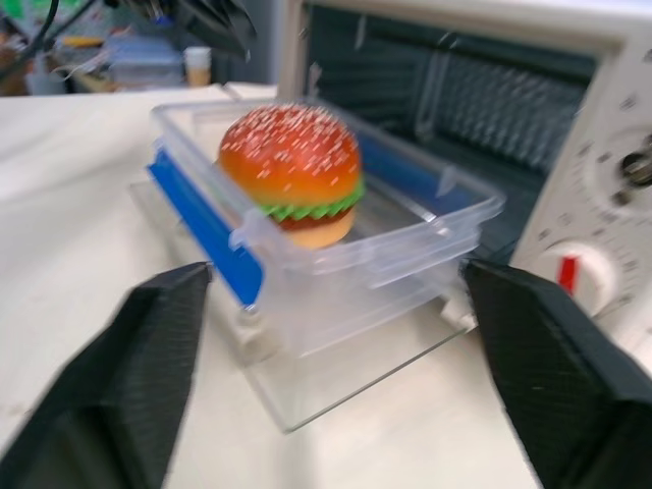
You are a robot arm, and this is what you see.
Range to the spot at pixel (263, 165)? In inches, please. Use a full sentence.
Measured from the camera, the spot at pixel (263, 165) is 9.1 in away.
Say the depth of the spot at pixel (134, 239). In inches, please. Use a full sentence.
The camera is separated from the spot at pixel (134, 239) by 12.9 in.
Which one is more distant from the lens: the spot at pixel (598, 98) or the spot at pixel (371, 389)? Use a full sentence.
In terms of distance to the camera, between the spot at pixel (598, 98) and the spot at pixel (371, 389) the larger belongs to the spot at pixel (371, 389).
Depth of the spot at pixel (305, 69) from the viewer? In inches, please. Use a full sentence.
The image puts the spot at pixel (305, 69) at a depth of 13.9 in.
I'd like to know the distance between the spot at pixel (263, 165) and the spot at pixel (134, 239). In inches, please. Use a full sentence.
In the real scene, the spot at pixel (263, 165) and the spot at pixel (134, 239) are separated by 6.3 in, point to point.
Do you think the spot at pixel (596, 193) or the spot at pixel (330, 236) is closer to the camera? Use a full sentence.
Looking at the spot at pixel (596, 193) and the spot at pixel (330, 236), what sits nearer the lens is the spot at pixel (596, 193).
